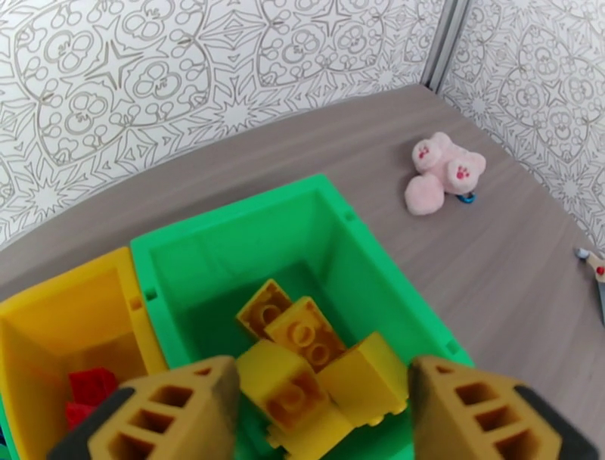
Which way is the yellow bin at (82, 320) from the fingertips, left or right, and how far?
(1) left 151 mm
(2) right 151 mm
1
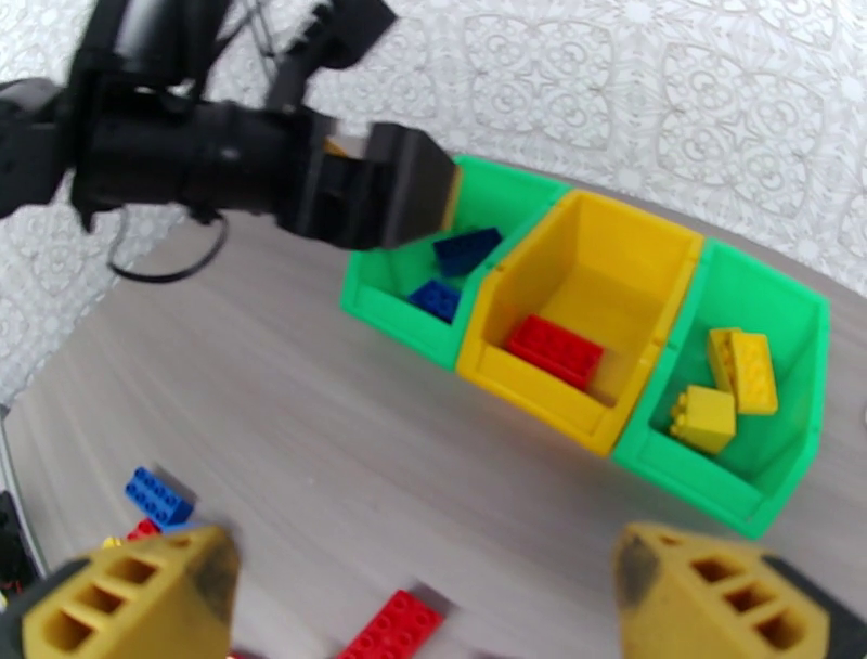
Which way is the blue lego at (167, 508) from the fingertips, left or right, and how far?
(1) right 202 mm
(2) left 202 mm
2
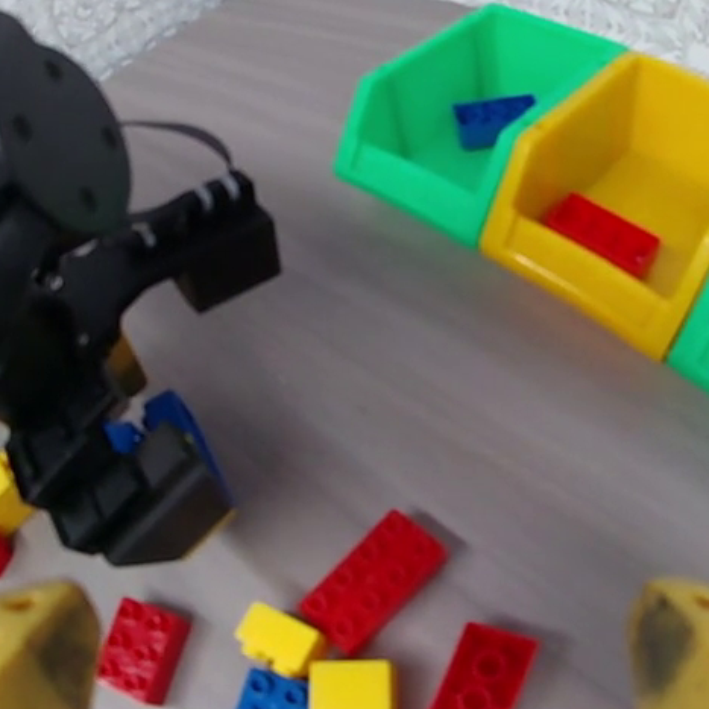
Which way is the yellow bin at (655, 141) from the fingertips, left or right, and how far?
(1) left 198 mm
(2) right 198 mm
2
